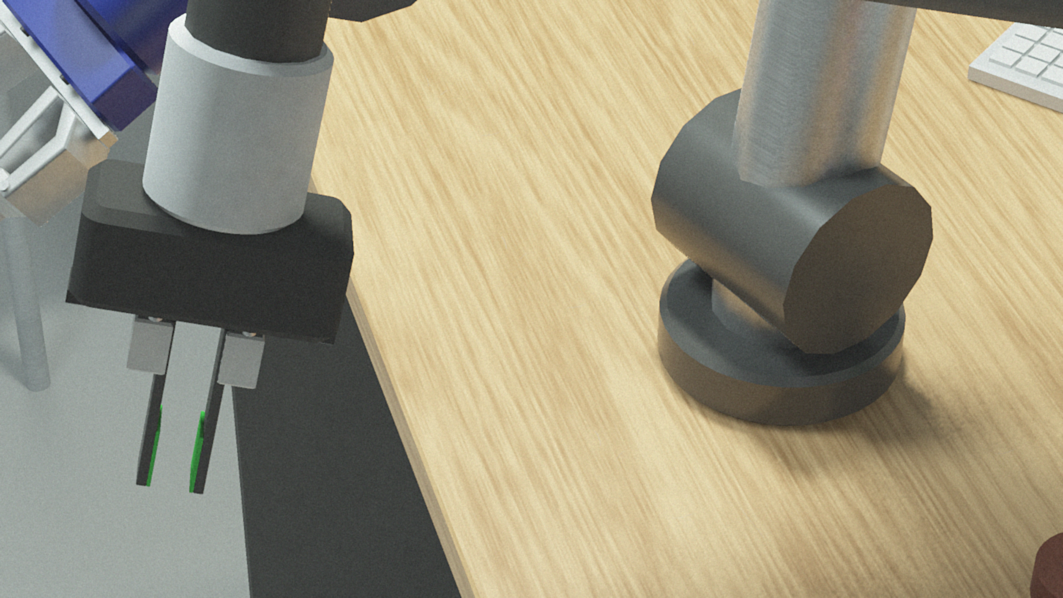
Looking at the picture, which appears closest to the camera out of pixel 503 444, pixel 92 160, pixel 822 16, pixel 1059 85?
pixel 92 160

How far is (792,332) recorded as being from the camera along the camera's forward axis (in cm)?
127.9

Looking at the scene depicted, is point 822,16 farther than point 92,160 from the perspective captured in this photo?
Yes

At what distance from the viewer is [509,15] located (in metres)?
1.666

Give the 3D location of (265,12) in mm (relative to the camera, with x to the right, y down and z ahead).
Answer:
(-90, -97, 814)

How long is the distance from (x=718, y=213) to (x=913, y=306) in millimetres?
182

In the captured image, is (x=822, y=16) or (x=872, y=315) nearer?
(x=822, y=16)

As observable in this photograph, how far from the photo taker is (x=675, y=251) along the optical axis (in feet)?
4.769

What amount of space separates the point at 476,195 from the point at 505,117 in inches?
3.51

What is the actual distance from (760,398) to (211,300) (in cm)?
51.7

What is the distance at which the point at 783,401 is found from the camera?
1312mm

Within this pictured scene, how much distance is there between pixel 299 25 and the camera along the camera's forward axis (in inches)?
32.35

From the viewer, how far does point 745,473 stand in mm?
1298

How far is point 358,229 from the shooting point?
1.468m

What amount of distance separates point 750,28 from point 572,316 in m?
0.344

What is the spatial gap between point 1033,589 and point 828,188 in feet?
0.757

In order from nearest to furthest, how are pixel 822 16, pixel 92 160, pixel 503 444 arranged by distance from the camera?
pixel 92 160, pixel 822 16, pixel 503 444

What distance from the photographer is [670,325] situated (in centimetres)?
134.4

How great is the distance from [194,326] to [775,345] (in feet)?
5.125

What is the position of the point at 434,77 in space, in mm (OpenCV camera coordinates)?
(-64, -148, 1604)

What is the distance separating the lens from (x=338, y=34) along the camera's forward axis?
5.396ft

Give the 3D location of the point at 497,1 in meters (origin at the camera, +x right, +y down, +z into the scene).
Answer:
(-0.024, -0.208, 1.681)
